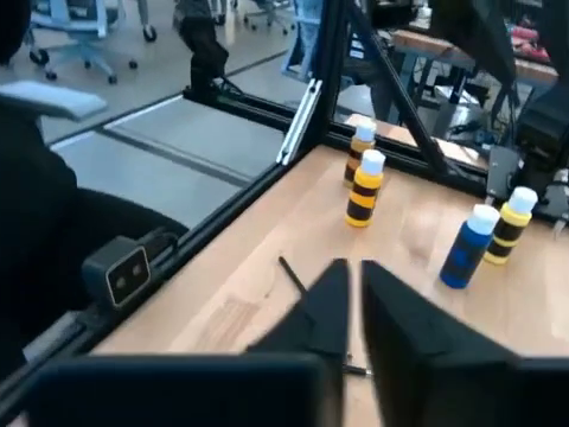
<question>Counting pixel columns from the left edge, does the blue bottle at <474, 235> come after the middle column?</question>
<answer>yes</answer>
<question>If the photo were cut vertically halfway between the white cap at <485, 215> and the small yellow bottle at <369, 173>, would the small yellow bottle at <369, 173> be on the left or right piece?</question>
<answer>left</answer>
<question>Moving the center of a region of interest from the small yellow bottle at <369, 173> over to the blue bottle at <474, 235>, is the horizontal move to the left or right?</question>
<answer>right</answer>
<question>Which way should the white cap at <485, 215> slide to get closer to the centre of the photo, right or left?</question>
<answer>left</answer>
